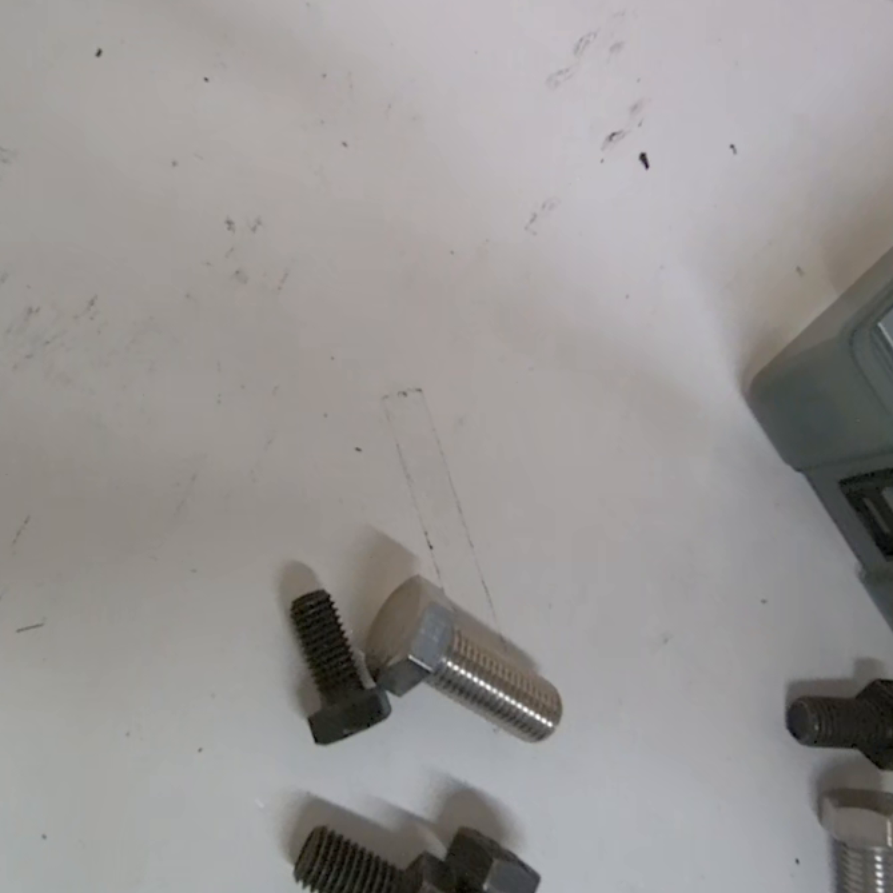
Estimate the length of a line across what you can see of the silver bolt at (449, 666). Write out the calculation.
Actual size ≈ 5.2 cm
Edge pixels: (379, 612), (541, 738)
Apparent size = sqrt((541 - 379)^2 + (738 - 612)^2) = 205 px
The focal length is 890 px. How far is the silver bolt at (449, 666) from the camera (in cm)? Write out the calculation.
Distance = focal length * actual size / apparent size = 890 * 5.2 / 205 = 22.6 cm
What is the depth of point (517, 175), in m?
0.266
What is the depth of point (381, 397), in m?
0.237
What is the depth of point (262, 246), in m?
0.233
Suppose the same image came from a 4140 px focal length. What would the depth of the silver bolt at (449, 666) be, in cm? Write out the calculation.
Distance = focal length * actual size / apparent size = 4140 * 5.2 / 205 = 105.0 cm
